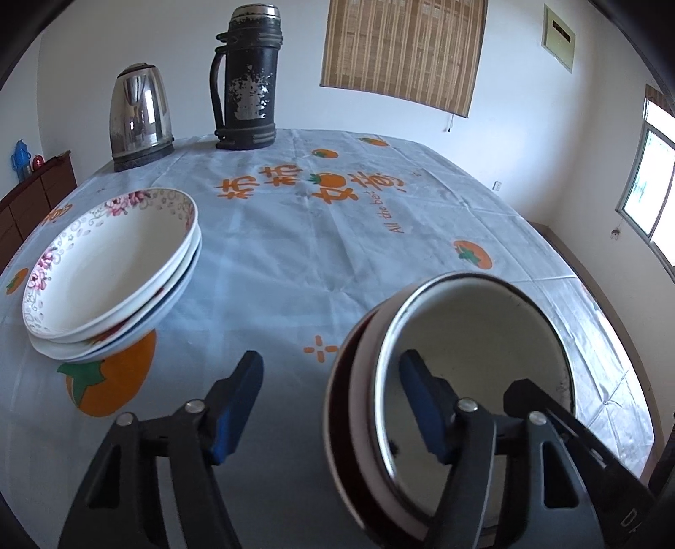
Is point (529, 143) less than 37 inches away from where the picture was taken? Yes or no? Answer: No.
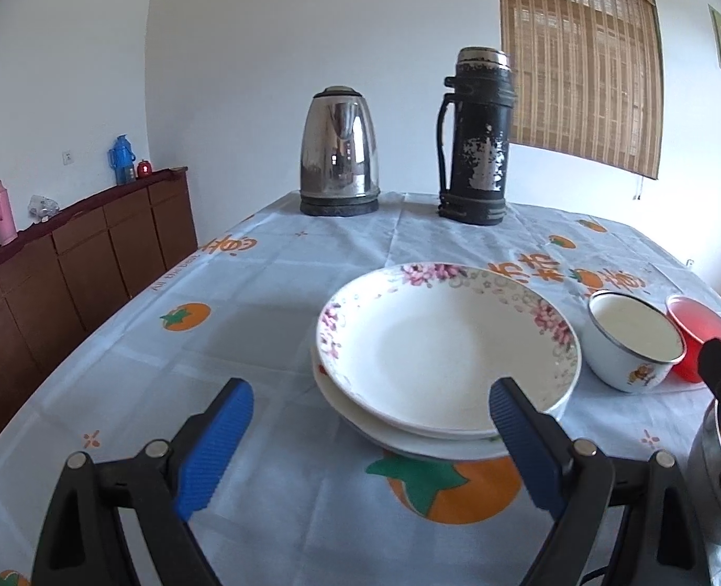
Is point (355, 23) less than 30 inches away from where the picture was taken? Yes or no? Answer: No.
